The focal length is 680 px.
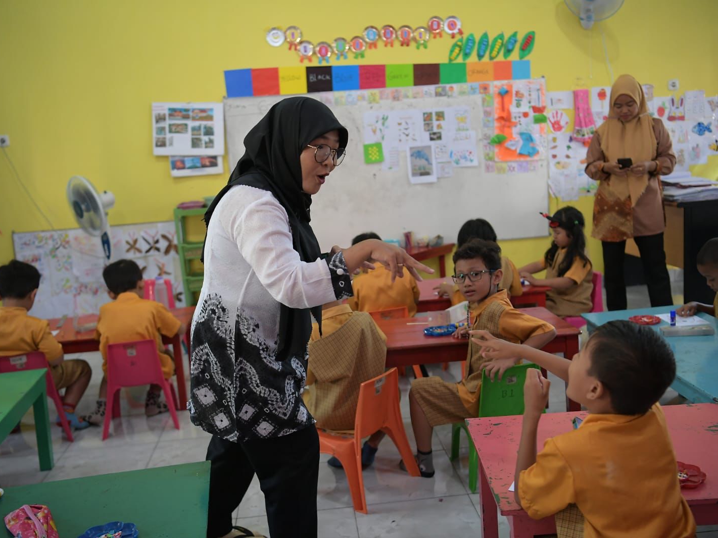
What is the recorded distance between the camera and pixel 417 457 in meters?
3.18

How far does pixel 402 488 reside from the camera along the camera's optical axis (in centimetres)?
306

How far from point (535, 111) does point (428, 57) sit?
1.07m

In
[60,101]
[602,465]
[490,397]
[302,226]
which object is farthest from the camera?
[60,101]

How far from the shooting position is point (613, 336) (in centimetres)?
152

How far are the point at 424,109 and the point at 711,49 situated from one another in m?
2.72

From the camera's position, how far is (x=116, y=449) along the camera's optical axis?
3777mm

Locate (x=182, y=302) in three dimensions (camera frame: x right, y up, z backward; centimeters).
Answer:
(-158, -30, -610)

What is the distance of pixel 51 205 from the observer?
586 cm

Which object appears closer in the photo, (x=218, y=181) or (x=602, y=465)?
(x=602, y=465)

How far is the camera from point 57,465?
364 cm

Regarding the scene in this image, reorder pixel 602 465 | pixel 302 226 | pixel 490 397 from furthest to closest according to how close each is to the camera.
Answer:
pixel 490 397
pixel 302 226
pixel 602 465

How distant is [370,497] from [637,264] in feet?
14.6

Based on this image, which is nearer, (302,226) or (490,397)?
(302,226)

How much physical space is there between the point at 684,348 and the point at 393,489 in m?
1.38

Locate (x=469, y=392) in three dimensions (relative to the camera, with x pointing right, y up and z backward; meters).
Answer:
(0.47, -0.53, -2.92)

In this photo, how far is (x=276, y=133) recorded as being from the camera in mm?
1738

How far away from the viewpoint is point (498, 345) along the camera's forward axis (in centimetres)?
231

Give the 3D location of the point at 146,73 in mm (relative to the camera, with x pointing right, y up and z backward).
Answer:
(-1799, 1652, -5784)

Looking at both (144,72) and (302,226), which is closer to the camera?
(302,226)

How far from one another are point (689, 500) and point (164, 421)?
3.25 metres

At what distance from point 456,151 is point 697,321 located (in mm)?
3337

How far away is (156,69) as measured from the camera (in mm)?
5783
